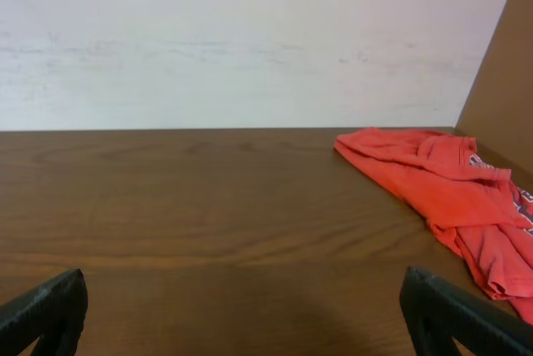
The straight-line distance between the gripper tips and the red cloth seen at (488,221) is 16 in.
